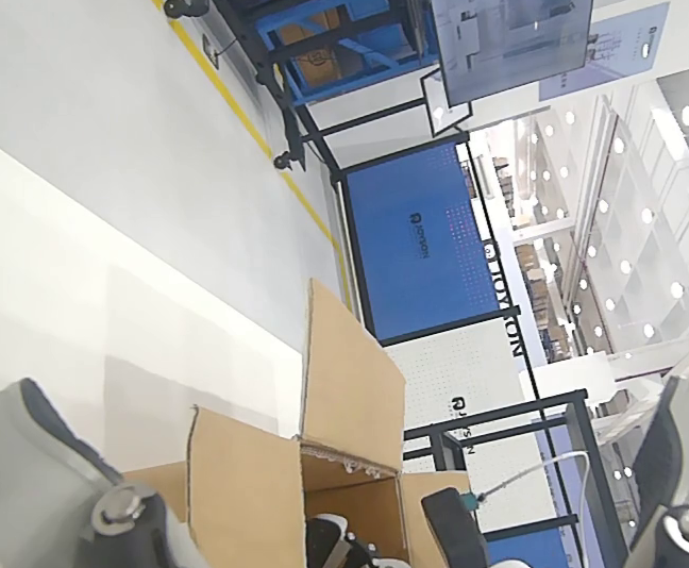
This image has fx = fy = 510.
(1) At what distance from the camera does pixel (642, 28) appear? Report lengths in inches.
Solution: 127.8 in
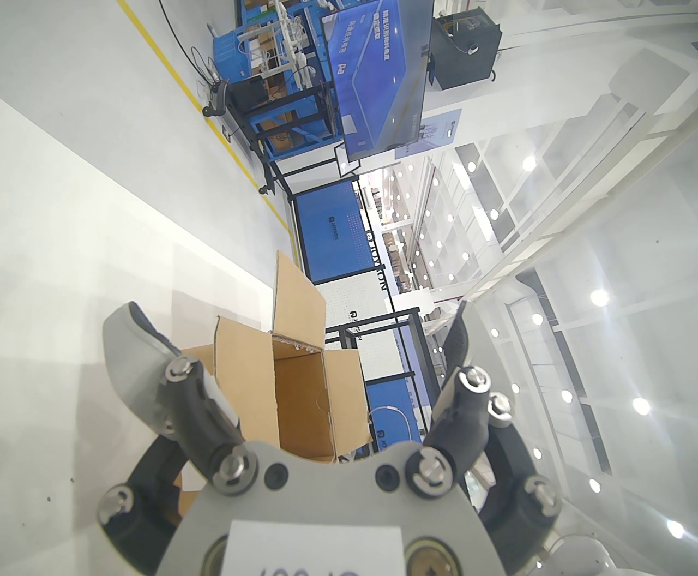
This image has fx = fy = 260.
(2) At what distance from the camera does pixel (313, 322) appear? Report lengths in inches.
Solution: 20.2 in
